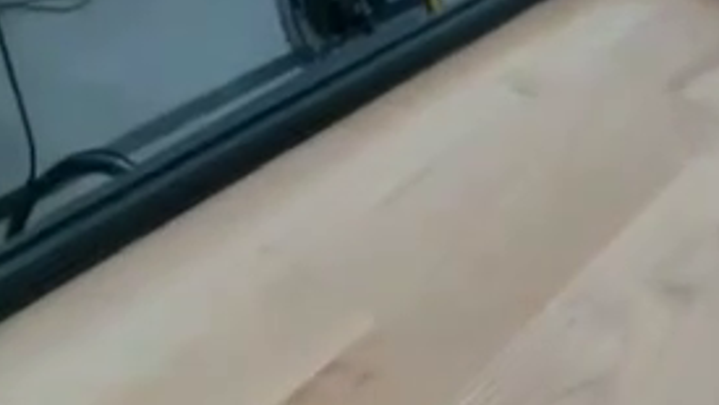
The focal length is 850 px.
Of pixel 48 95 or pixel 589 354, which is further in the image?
pixel 48 95

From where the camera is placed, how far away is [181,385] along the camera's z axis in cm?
31.9

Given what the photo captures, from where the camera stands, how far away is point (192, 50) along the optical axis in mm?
2330

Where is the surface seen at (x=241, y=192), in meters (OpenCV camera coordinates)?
(-0.057, -0.004, 0.417)

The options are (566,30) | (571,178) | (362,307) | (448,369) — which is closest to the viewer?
(448,369)

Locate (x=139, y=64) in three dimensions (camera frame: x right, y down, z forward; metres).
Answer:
(-0.564, -0.350, 2.257)

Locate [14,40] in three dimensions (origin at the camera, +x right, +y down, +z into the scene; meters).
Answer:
(-0.912, -0.422, 2.329)

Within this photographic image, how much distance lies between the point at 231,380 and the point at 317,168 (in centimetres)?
14.4

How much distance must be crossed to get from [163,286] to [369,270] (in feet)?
0.293

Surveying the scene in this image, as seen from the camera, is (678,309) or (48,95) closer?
(678,309)

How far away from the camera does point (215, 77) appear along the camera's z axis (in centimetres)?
222.2

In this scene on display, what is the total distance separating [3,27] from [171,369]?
231.2cm

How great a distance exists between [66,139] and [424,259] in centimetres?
174.5

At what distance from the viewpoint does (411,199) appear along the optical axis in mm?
414

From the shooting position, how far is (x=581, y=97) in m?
0.496

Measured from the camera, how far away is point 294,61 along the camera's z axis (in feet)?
7.505

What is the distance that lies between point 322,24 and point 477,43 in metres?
1.282

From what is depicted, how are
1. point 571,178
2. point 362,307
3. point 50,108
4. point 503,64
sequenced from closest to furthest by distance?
point 362,307, point 571,178, point 503,64, point 50,108

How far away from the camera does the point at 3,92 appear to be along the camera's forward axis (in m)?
2.125

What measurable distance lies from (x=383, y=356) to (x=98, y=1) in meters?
2.412

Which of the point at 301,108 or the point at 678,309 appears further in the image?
the point at 301,108

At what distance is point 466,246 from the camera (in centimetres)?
38.8

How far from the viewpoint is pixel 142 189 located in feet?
1.270
